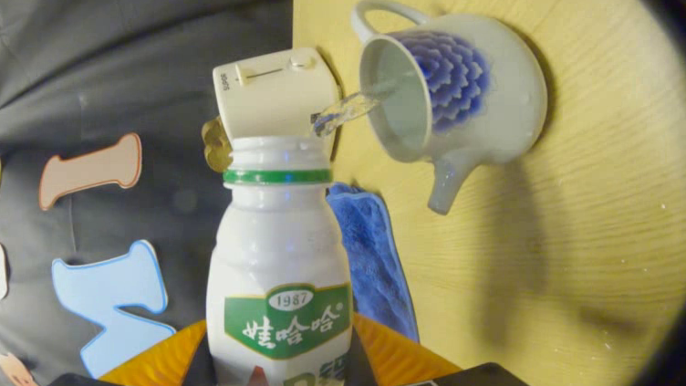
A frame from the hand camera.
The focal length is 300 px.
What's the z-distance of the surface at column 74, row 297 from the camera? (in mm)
I'd say 404 mm.
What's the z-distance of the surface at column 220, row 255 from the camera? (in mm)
I'd say 93 mm.
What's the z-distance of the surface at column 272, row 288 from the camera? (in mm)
I'd say 85 mm.
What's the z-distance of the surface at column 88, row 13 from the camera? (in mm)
I'd say 377 mm.
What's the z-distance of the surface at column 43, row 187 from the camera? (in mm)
I'd say 459 mm.
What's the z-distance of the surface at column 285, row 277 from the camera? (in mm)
I'd say 87 mm.
